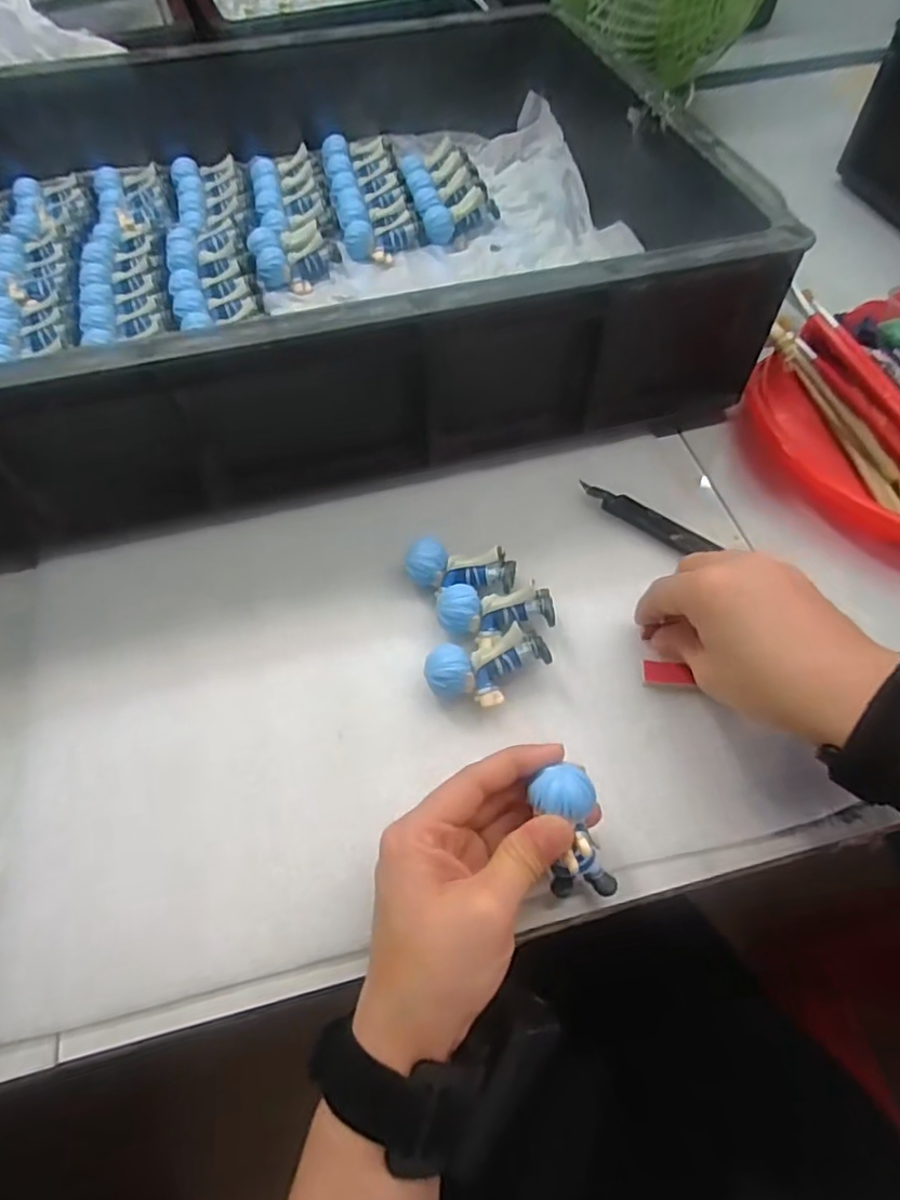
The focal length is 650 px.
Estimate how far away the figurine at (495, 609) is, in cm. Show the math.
Endpoints: (437, 617), (552, 597)
Real span ~ 6.4 cm
Span in the image = sqrt((552 - 437)**2 + (617 - 597)**2) = 117 px
Depth = focal length * real span / span in the image = 650 * 6.4 / 117 = 35.6 cm
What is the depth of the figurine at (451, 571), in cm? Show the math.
Endpoints: (404, 563), (515, 576)
Real span ~ 6.4 cm
Span in the image = sqrt((515 - 404)**2 + (576 - 563)**2) = 112 px
Depth = focal length * real span / span in the image = 650 * 6.4 / 112 = 37.1 cm
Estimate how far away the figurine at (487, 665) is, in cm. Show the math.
Endpoints: (428, 686), (550, 652)
Real span ~ 6.6 cm
Span in the image = sqrt((550 - 428)**2 + (686 - 652)**2) = 127 px
Depth = focal length * real span / span in the image = 650 * 6.6 / 127 = 33.8 cm
